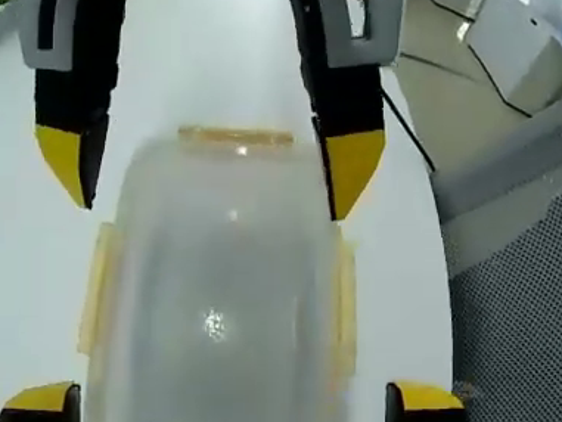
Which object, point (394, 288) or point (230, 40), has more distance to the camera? Looks like point (230, 40).
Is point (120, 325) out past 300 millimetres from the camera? Nope.
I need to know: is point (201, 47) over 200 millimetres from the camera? Yep.
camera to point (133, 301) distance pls Somewhere near 183 millimetres.
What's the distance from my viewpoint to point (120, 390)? The camera is 155 millimetres from point (120, 390).
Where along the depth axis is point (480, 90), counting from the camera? 1883 millimetres from the camera.
